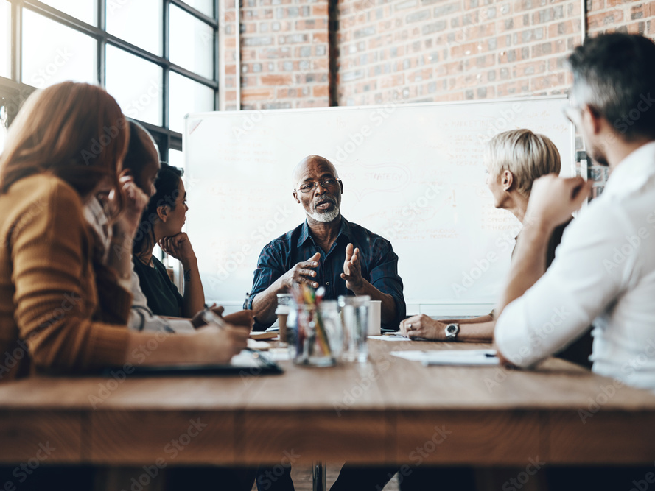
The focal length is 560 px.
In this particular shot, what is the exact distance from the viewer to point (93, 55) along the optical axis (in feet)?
10.8

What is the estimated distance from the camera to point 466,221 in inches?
135

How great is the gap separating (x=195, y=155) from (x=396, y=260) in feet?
5.69

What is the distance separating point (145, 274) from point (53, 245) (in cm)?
105

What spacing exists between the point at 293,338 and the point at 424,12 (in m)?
3.32

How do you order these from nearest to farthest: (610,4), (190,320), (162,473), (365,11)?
(162,473), (190,320), (610,4), (365,11)

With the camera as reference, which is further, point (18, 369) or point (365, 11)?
point (365, 11)

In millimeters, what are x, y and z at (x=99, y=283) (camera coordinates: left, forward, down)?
(441, 1074, 74)

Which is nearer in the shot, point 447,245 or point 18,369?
point 18,369

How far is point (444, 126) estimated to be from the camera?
3469mm

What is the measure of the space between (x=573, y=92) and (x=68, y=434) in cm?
107

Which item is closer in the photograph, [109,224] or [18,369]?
[18,369]

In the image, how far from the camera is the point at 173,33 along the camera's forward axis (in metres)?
3.97

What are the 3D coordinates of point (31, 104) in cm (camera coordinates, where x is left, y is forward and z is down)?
(57, 106, -27)

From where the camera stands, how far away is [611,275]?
93 centimetres

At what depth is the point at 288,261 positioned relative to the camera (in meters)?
2.59

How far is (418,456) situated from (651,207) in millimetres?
569

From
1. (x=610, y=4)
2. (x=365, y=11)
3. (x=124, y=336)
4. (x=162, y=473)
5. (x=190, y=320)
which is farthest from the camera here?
(x=365, y=11)

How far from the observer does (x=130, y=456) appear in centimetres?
77

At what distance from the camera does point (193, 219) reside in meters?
3.64

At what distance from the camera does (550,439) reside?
752 mm

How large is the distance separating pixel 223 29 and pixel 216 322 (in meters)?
3.37

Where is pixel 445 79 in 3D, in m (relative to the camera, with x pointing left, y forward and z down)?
(-0.78, 3.75, -1.11)
